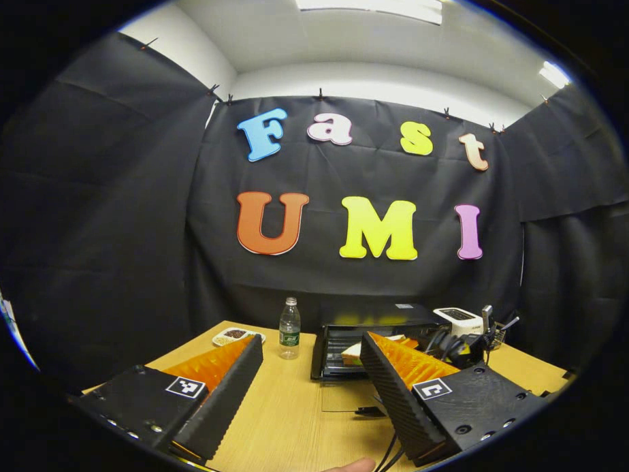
1. Length of the straight line joining point (285, 127) and point (420, 142)? (Unit: cm)
73 centimeters
2. What's the z-distance of point (197, 320) from the camera? (Unit: cm)
87 centimeters
3. whats closer to the camera point (472, 340) or point (242, 255)
Point (472, 340)
4. Distance, point (242, 255) to point (197, 320)? (Unit: cm)
45 centimeters
5. Give the depth of point (330, 101) relative to the camera. (Unit: cm)
101 centimeters
6. How far is point (420, 142) from where the picture was taken? (Unit: cm)
98 centimeters
7. How far is point (285, 127) from me, looking through this camera? (Unit: cm)
99 centimeters
